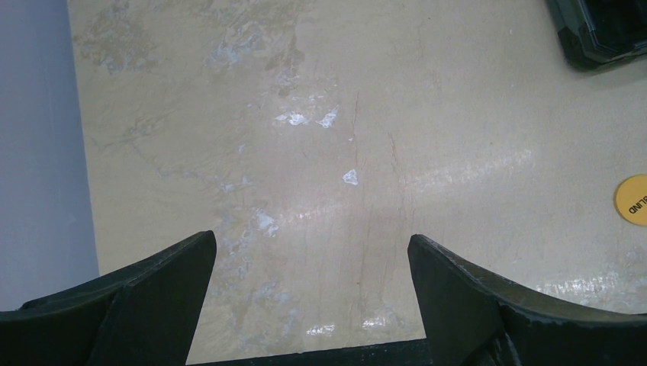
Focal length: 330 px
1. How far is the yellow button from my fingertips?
341 millimeters
